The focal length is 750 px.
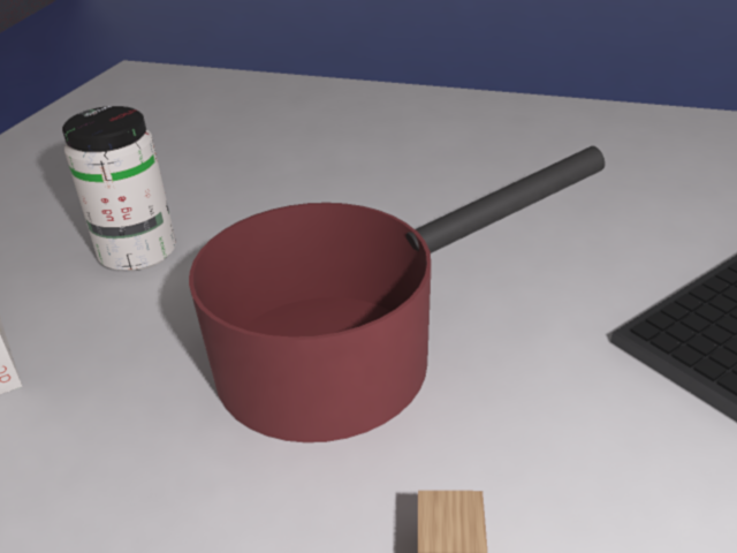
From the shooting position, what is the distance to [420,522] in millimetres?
414

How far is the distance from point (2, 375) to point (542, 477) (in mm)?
398

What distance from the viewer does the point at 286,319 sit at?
62.4 centimetres

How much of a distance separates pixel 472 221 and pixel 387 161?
0.318m

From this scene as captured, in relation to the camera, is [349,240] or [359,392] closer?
[359,392]

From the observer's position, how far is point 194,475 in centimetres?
50.0

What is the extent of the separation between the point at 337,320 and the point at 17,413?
0.813 ft

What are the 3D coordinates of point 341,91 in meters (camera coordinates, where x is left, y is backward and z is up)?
(0.038, -1.044, 0.258)

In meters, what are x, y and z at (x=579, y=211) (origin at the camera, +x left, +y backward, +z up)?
(-0.216, -0.754, 0.066)

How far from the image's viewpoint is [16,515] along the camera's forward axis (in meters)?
0.481

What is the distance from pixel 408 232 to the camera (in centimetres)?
56.4

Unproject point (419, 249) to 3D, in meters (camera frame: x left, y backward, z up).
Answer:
(-0.038, -0.551, 0.020)

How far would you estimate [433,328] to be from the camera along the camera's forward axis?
2.007ft

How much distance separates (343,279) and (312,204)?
0.074 m

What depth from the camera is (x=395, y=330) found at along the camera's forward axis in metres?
0.486

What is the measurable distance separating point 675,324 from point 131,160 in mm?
467

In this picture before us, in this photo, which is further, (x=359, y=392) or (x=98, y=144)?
(x=98, y=144)

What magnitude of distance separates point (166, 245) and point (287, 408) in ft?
0.887

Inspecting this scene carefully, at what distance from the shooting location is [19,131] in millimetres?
972

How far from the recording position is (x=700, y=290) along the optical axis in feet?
1.998
